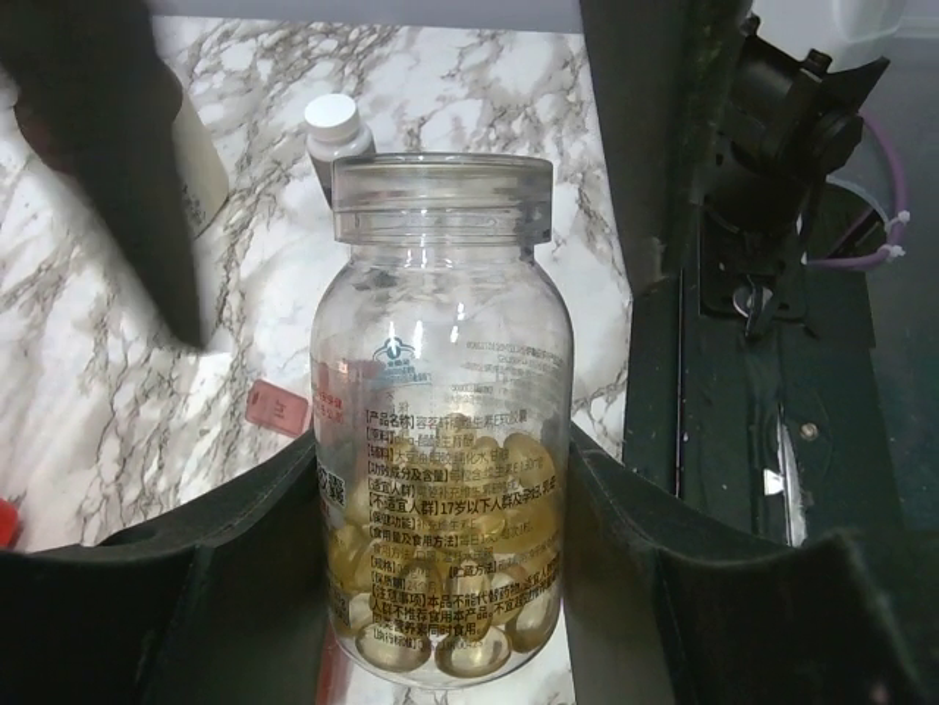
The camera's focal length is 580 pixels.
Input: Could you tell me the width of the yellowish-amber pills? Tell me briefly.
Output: Probably around 4.3 centimeters.
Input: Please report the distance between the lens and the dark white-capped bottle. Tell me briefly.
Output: It's roughly 41.3 centimeters from the lens.
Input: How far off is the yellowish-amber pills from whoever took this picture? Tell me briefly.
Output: About 9.9 centimeters.
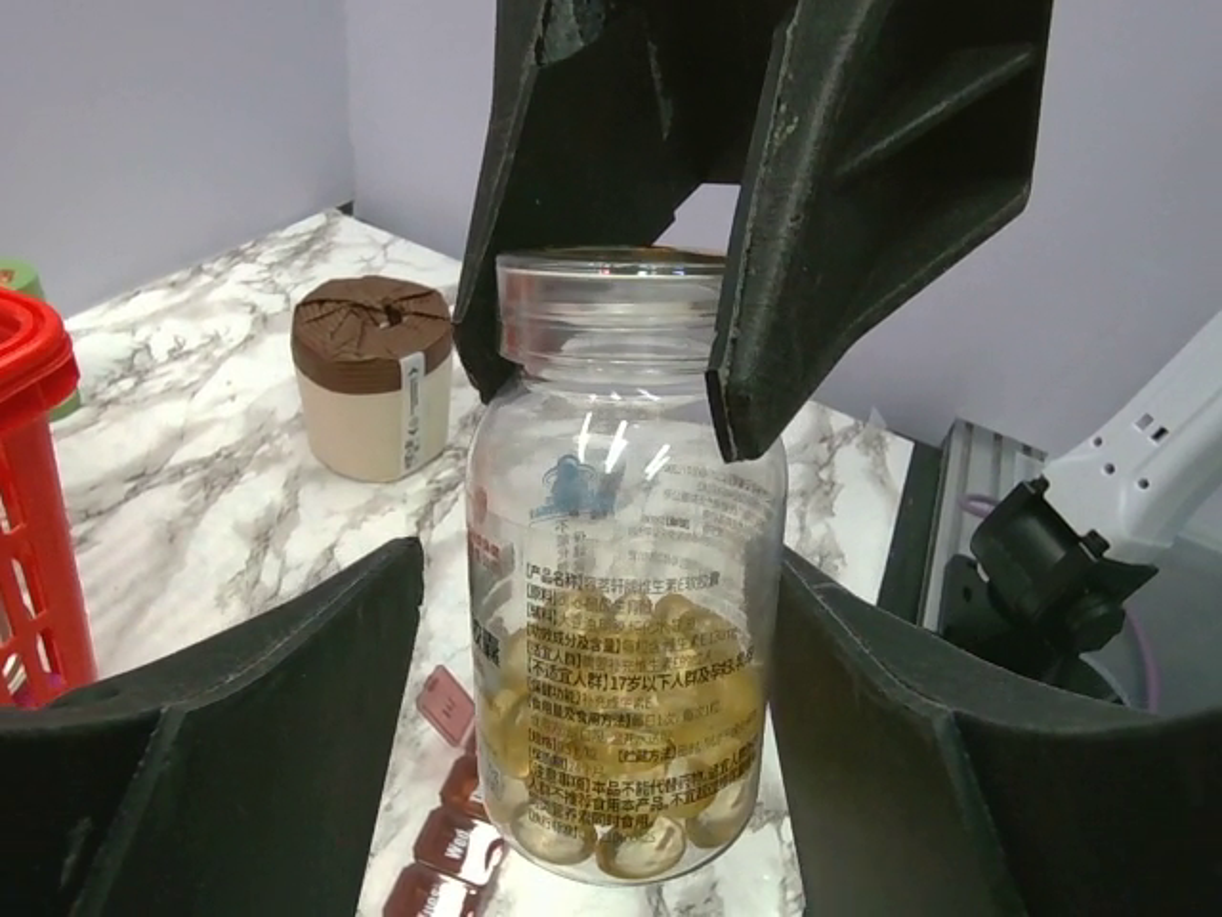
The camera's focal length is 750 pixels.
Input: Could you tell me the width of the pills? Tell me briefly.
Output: Probably around 4.4 centimeters.
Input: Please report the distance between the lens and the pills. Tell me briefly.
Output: It's roughly 10.9 centimeters from the lens.
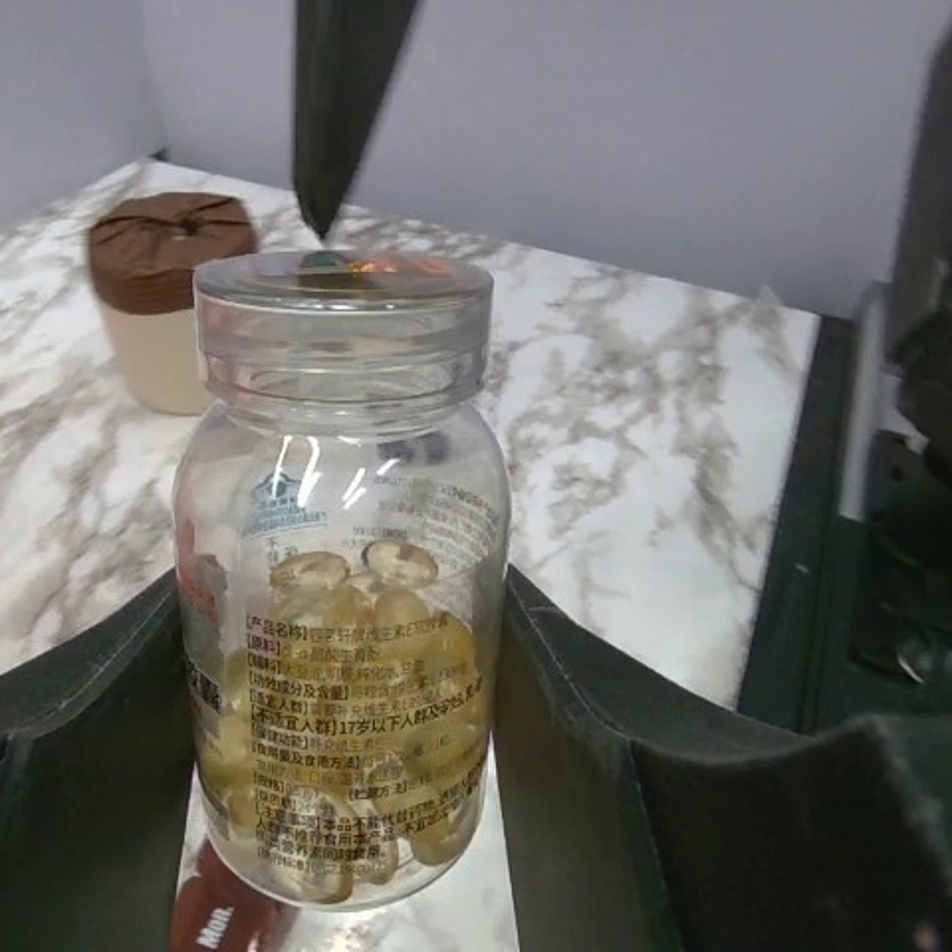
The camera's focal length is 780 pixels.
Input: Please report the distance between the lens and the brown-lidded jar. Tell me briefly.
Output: It's roughly 46.9 centimeters from the lens.
